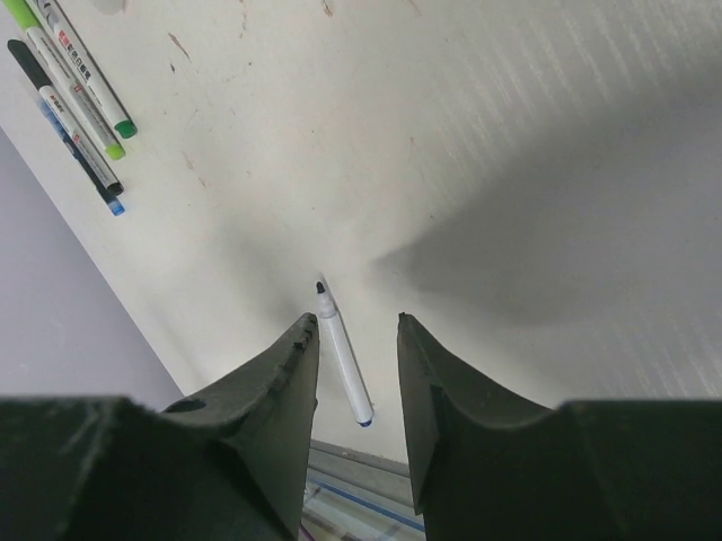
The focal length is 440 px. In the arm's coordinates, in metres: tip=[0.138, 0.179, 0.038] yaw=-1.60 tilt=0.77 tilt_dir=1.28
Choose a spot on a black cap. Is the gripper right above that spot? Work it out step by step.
Black cap: at (36, 78)
Going straight down, the gripper lands at: (404, 289)
Offset right in the picture ≈ -0.368 m
Offset up in the picture ≈ 0.004 m
Picture right, in the arm's axes = (cos(yaw), sin(yaw)) = (cos(-1.60), sin(-1.60)) = (-0.029, -1.000)
Picture up, in the arm's axes = (-sin(yaw), cos(yaw)) = (1.000, -0.029)
Move = offset right · picture right + offset up · picture up = -0.368 · (-0.029, -1.000) + 0.004 · (1.000, -0.029) = (0.015, 0.368) m
New position = tip + move = (0.138, 0.179) + (0.015, 0.368) = (0.153, 0.547) m
Distance to move = √(0.015² + 0.368²) = 0.368 m
Lined up (within 0.02 m)? 0.368 ≥ 0.02, so no
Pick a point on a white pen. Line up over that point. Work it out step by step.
White pen: at (332, 326)
Going straight down, the gripper lands at: (404, 289)
Offset right in the picture ≈ -0.037 m
Offset up in the picture ≈ -0.043 m
Picture right, in the arm's axes = (cos(yaw), sin(yaw)) = (cos(-1.60), sin(-1.60)) = (-0.029, -1.000)
Picture up, in the arm's axes = (-sin(yaw), cos(yaw)) = (1.000, -0.029)
Move = offset right · picture right + offset up · picture up = -0.037 · (-0.029, -1.000) + (-0.043) · (1.000, -0.029) = (-0.042, 0.038) m
New position = tip + move = (0.138, 0.179) + (-0.042, 0.038) = (0.096, 0.217) m
Distance to move = √((-0.042)² + 0.038²) = 0.057 m
Lined up before the move (within 0.02 m)? 0.057 ≥ 0.02, so no
